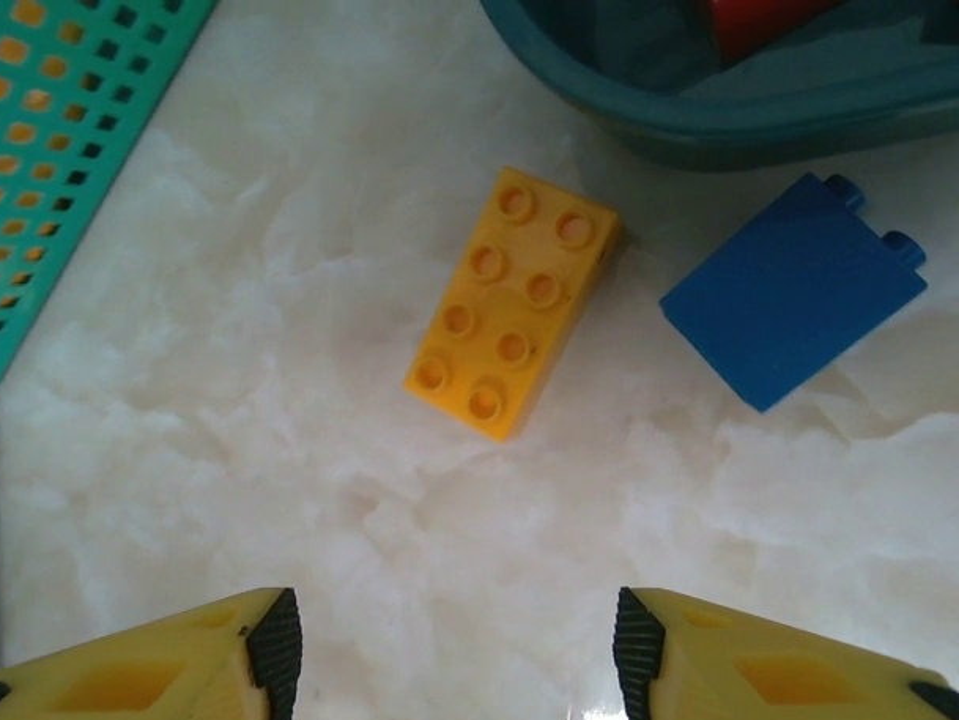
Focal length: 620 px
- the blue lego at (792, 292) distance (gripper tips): 9.1 cm
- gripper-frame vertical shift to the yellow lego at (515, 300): up 2.4 cm
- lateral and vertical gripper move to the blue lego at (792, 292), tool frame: right 6.7 cm, up 3.5 cm
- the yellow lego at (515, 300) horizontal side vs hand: right
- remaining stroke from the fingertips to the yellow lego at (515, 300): 8.0 cm
